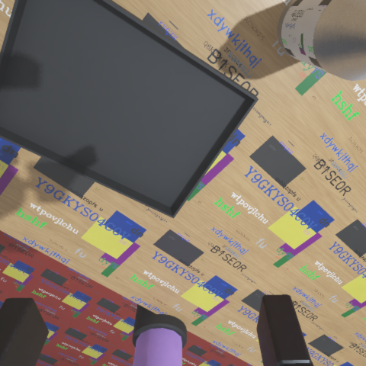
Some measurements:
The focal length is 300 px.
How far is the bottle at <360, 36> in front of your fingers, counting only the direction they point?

131 mm

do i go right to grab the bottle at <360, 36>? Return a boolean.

True

